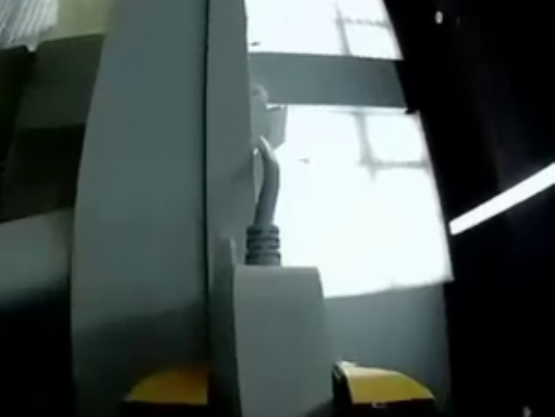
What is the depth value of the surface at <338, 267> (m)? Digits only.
3.21

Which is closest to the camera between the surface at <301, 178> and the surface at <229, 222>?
surface at <229, 222>

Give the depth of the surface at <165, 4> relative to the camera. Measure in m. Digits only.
0.19

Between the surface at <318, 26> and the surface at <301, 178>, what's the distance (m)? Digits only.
1.88

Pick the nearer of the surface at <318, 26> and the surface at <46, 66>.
surface at <46, 66>

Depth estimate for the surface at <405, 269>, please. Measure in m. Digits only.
3.27

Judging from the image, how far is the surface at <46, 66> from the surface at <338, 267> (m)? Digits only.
2.70

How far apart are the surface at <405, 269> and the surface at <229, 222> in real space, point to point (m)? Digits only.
3.38

